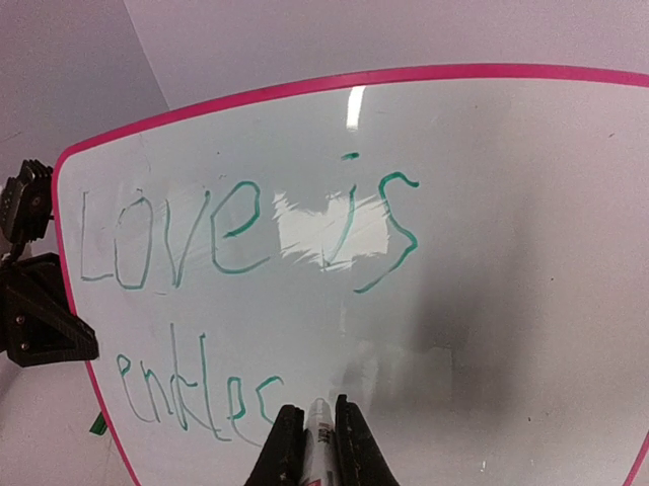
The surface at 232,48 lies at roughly 53.7 centimeters from the camera.
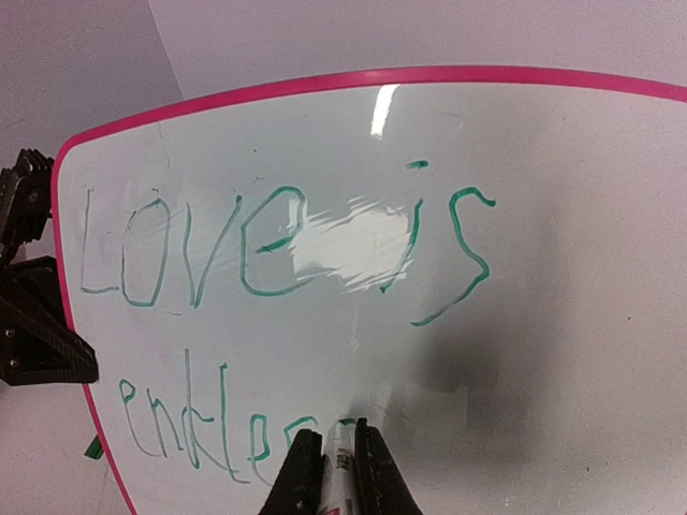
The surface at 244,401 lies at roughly 14.4 centimeters from the camera.
